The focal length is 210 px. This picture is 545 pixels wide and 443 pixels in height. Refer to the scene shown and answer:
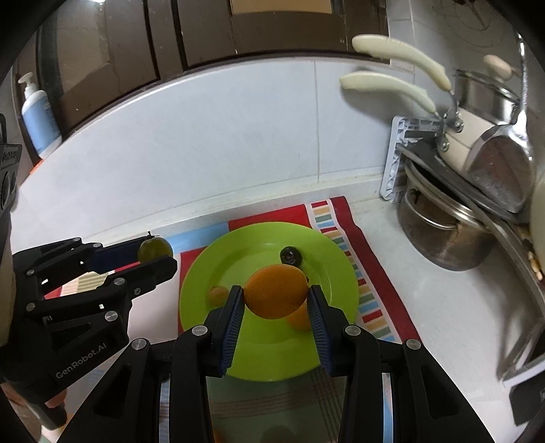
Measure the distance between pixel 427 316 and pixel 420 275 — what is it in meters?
0.064

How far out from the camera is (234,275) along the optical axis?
28.0cm

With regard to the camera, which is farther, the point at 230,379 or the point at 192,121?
the point at 192,121

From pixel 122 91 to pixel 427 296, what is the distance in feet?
1.809

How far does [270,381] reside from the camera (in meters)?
0.168

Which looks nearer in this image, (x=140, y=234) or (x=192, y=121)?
(x=192, y=121)

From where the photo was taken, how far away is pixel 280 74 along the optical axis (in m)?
0.212

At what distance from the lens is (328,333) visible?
7.4cm

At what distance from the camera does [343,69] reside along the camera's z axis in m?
0.214

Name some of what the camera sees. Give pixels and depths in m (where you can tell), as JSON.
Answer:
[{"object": "tomato", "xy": [154, 249], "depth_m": 0.139}, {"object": "orange", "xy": [276, 295], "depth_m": 0.109}, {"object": "soap bottle", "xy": [36, 116]}]

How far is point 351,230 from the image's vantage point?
0.312 metres

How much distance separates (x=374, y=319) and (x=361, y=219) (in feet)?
0.573

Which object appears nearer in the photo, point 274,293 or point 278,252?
point 274,293

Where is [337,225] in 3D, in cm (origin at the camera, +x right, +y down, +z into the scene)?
(9.9, -1.4, 32.6)

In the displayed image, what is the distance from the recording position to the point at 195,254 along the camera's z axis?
1.037 ft

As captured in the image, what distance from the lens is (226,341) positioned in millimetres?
74

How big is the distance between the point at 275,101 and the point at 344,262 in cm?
22.9

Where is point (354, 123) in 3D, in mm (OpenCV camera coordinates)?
(123, -171, 278)
